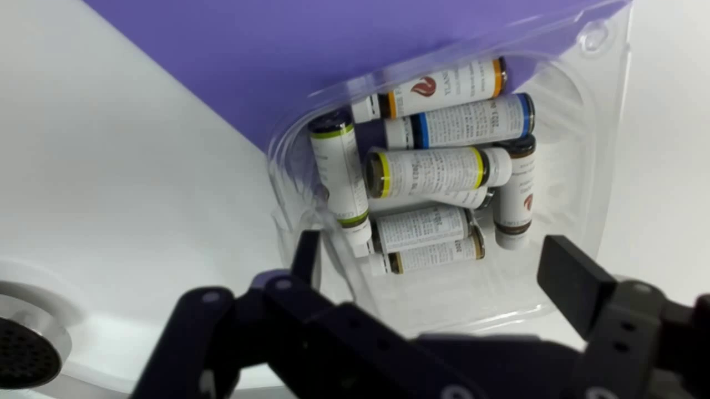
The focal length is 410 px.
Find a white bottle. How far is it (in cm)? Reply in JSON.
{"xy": [450, 87], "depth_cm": 21.4}
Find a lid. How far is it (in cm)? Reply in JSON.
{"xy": [499, 157], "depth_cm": 22.2}
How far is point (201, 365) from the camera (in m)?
0.085
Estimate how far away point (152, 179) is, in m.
0.254
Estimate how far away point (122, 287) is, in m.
0.310
